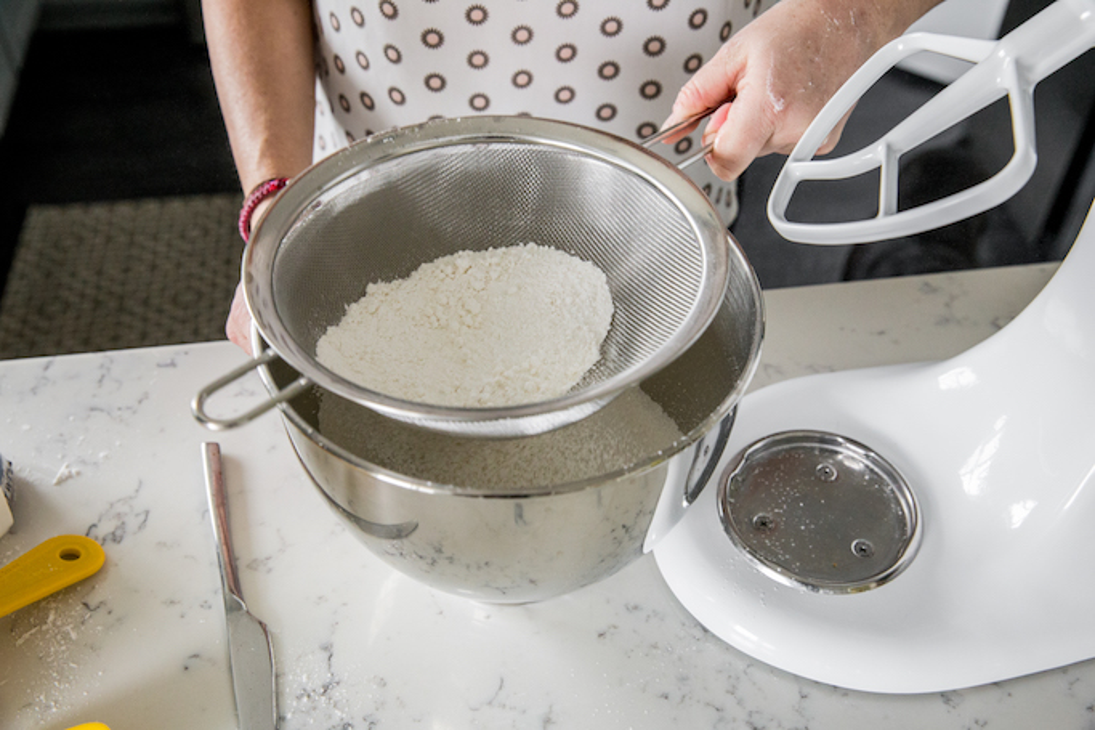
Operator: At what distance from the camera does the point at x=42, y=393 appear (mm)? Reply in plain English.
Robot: The image puts the point at x=42, y=393 at a depth of 647 millimetres.
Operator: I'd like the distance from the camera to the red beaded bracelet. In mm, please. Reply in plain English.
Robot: The red beaded bracelet has a depth from the camera of 671 millimetres.
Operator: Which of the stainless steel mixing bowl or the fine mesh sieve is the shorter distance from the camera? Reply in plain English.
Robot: Weighing the stainless steel mixing bowl against the fine mesh sieve for camera distance, the nearer is the stainless steel mixing bowl.
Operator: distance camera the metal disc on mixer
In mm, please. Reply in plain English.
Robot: The distance from the camera to the metal disc on mixer is 582 millimetres.
